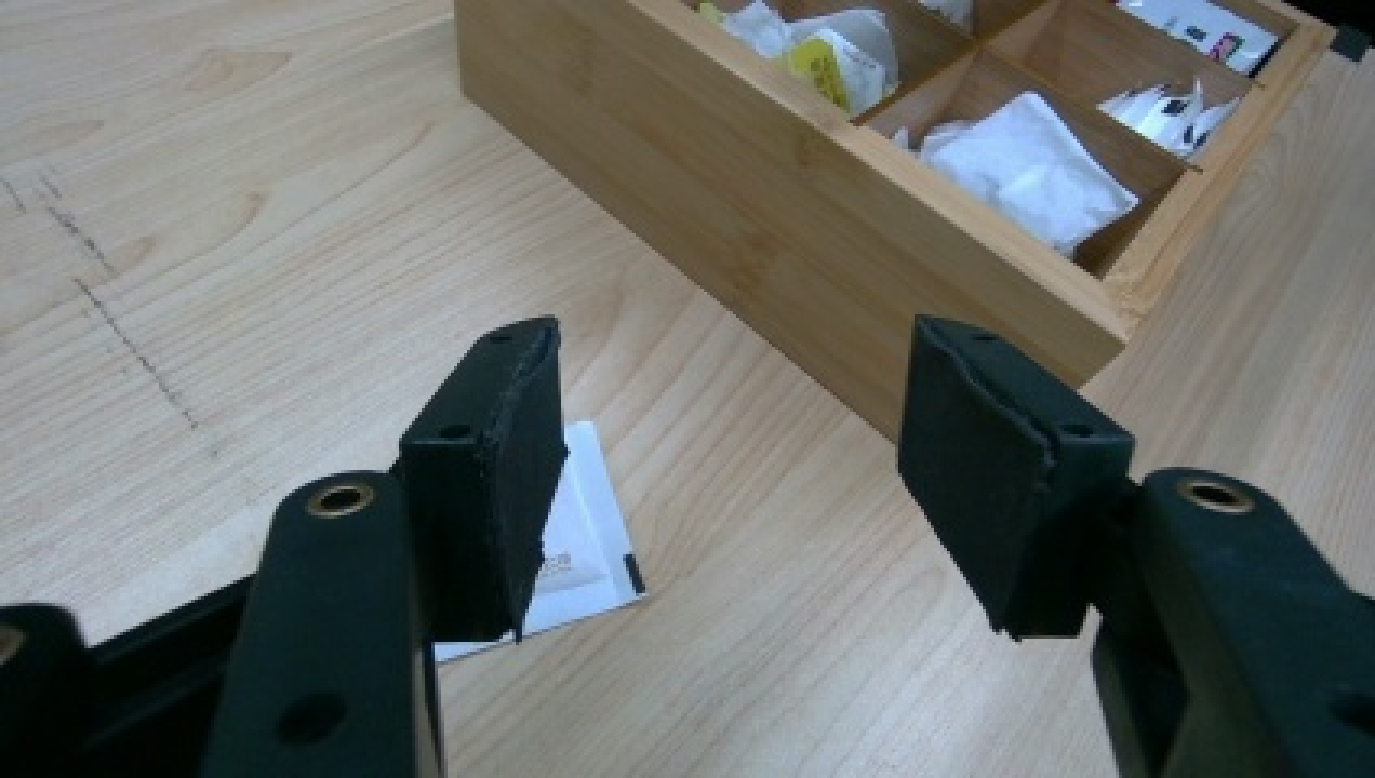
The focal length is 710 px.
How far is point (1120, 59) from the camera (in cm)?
24.3
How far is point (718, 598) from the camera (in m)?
0.178
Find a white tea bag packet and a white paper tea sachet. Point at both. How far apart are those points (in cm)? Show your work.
White tea bag packet: pixel (588, 581), depth ≈ 17.3 cm
White paper tea sachet: pixel (1013, 153), depth ≈ 18.2 cm
Gap across the image ≈ 15.4 cm
Depth gap = 18.2 - 17.3 = 0.9 cm
Distance = √(gap across the image² + depth gap²) = √(15.4² + 0.9²) = 15.4 cm
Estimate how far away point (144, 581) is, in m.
0.156
